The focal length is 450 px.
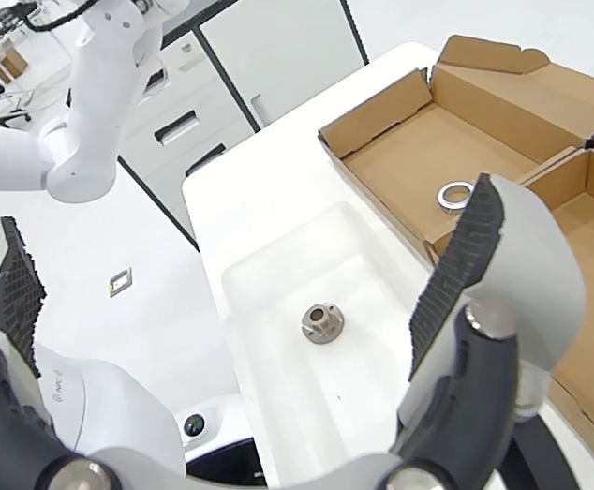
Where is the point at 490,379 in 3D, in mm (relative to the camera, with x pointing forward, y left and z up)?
(76, -30, -21)

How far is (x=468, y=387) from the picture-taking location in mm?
75

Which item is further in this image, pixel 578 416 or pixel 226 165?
pixel 226 165

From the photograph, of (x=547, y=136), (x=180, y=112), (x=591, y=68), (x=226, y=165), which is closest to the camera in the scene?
(x=547, y=136)

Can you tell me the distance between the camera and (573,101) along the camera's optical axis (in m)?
0.67

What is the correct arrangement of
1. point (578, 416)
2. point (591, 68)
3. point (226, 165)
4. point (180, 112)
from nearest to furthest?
point (578, 416) → point (226, 165) → point (180, 112) → point (591, 68)

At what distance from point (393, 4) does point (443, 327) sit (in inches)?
118.42

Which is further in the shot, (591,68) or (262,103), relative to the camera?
(591,68)

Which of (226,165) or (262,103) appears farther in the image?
(262,103)

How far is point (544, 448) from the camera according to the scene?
3.08 inches

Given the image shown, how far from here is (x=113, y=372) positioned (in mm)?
576

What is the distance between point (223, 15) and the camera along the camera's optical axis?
3.302ft

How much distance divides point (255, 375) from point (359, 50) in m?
0.98

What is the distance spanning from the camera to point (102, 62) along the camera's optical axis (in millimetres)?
429

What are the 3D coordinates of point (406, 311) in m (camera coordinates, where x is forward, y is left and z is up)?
(0.570, -0.127, -0.081)

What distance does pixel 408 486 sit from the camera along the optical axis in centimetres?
6.3

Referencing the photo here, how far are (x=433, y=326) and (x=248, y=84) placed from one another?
1155 mm

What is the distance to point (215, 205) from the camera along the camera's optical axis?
908mm

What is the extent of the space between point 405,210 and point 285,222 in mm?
207

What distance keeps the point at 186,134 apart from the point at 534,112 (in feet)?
2.84

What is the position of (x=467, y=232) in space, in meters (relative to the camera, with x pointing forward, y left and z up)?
(0.100, -0.036, 0.003)

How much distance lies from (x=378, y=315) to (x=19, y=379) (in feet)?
1.74

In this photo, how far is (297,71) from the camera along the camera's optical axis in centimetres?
118.0
